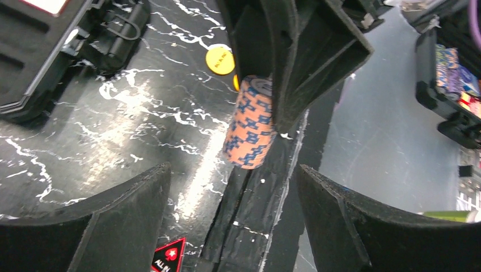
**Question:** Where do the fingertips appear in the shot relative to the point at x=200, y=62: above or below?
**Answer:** below

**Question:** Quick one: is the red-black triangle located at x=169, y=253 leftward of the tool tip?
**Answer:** yes

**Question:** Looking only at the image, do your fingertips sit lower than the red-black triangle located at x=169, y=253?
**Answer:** no

